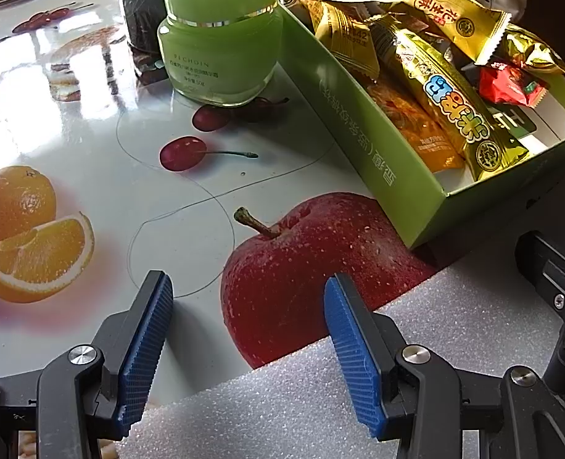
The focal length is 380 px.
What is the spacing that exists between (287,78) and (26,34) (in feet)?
0.659

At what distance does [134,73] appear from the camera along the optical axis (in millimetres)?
184

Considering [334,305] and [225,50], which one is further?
[225,50]

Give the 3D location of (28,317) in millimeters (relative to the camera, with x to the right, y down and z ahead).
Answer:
(-90, 35, 113)

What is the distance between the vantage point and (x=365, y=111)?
0.447ft

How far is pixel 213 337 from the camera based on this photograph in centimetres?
12.0

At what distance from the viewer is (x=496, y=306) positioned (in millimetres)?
129

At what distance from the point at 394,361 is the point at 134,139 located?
14.1 centimetres

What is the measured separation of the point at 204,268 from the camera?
132 millimetres

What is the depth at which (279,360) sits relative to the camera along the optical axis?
11.3cm

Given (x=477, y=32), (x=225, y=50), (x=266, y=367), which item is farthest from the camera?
(x=477, y=32)

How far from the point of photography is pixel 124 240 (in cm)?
13.4

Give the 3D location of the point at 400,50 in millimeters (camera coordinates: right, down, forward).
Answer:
(64, -91, 177)

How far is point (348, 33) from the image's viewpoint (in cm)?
16.6

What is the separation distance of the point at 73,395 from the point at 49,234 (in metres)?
0.090

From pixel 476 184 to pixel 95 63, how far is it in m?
0.206

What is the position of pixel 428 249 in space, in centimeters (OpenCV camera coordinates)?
(5.8, 0.9, 14.4)

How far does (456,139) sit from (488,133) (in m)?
0.016

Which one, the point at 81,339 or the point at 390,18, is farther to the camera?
the point at 390,18

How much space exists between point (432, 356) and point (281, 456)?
0.053 m

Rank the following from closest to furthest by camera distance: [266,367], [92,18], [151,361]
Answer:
[151,361] < [266,367] < [92,18]

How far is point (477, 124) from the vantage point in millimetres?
153
